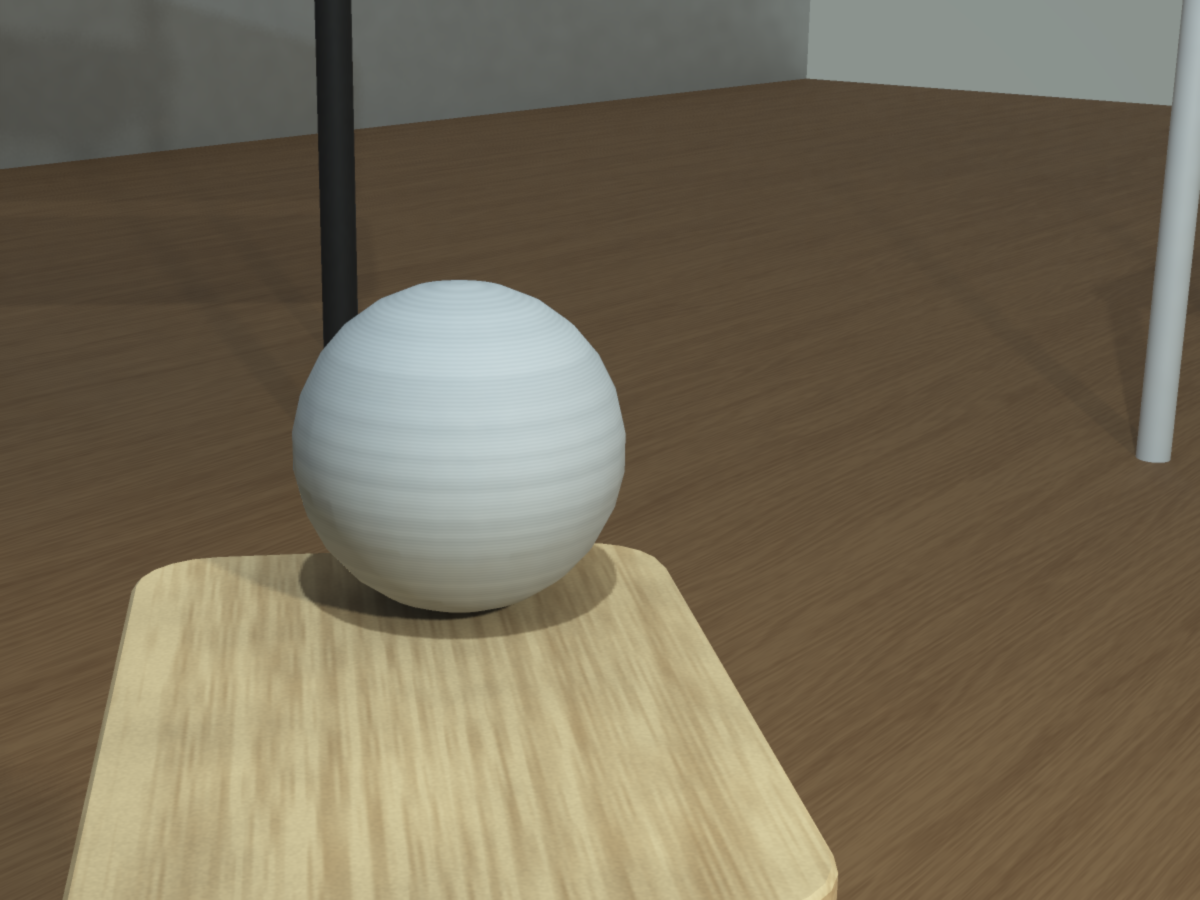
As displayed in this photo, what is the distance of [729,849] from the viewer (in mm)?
278

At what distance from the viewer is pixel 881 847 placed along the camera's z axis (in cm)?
87.6

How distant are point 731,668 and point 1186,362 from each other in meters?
0.965

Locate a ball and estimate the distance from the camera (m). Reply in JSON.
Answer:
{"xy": [458, 446], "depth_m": 0.334}

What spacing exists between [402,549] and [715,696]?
6.4 cm

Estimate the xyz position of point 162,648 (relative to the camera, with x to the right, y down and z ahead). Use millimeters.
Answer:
(-84, 38, 350)

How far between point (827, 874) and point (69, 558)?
1052 mm

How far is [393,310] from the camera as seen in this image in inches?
13.76

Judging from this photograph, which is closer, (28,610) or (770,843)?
(770,843)

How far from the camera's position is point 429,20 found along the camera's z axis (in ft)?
12.700

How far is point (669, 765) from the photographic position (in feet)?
1.002

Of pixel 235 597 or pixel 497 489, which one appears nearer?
pixel 497 489

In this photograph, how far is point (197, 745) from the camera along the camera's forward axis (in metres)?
0.310

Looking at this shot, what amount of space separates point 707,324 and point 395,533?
65.93 inches

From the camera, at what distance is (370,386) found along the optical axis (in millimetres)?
339

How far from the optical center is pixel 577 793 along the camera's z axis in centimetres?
29.5

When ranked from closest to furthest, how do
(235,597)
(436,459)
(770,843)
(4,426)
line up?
1. (770,843)
2. (436,459)
3. (235,597)
4. (4,426)

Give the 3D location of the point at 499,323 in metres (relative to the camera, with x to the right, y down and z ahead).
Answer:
(-0.019, -0.024, 0.345)
